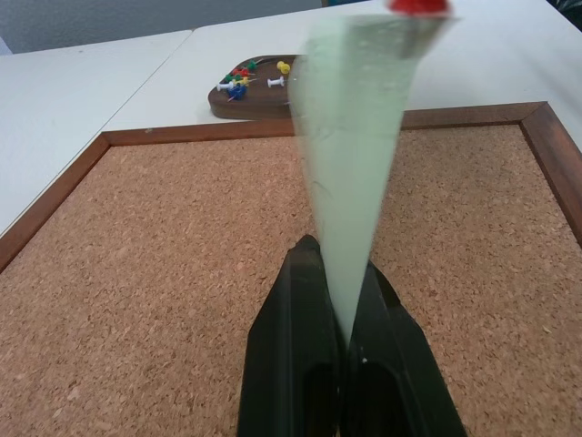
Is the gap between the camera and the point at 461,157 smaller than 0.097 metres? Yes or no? No.
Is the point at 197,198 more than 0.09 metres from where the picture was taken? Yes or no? Yes.
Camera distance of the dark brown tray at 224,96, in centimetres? Roughly 28.3 centimetres.
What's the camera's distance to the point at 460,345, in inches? 4.5 inches from the camera.
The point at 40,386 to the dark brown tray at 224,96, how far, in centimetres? Looks like 22.5 centimetres.
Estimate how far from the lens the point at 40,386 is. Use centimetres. Its depth is about 12.9 centimetres.
